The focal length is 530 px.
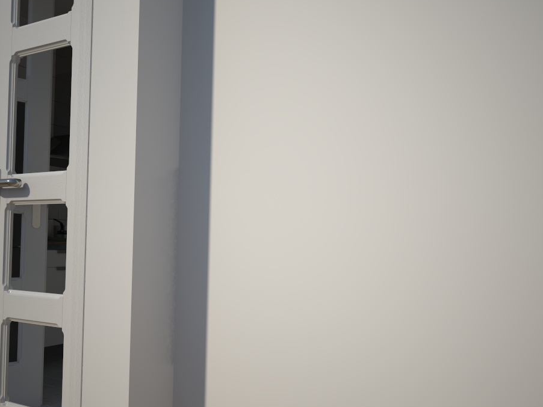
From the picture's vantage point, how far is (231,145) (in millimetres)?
1730

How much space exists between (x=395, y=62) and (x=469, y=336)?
0.76 metres

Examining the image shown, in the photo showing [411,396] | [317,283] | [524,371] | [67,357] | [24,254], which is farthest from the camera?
[24,254]

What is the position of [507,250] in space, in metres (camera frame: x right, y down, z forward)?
(0.58, 0.12, 1.31)

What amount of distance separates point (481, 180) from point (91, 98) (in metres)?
1.23

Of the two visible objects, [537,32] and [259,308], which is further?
[259,308]

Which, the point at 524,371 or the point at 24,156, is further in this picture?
the point at 24,156

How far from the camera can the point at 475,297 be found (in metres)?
1.33

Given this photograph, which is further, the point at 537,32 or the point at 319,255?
the point at 319,255

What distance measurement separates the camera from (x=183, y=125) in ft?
6.01

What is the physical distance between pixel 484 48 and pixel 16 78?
168cm

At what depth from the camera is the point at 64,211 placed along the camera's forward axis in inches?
175

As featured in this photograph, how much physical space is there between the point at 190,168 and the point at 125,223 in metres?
0.30

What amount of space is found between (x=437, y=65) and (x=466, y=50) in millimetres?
78

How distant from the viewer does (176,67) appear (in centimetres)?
183

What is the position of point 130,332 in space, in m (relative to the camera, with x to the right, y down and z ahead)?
(-0.43, 0.39, 1.61)

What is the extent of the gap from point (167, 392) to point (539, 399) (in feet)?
3.66

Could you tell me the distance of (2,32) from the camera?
2110 mm

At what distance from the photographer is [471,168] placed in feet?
4.48

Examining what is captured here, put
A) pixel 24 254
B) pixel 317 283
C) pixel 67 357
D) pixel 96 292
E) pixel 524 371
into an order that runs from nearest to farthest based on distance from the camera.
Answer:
1. pixel 524 371
2. pixel 317 283
3. pixel 96 292
4. pixel 67 357
5. pixel 24 254

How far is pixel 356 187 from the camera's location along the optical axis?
4.96 feet

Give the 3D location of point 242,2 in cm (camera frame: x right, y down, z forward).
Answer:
(-9, -64, 175)

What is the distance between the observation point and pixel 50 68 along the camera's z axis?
9.25 feet
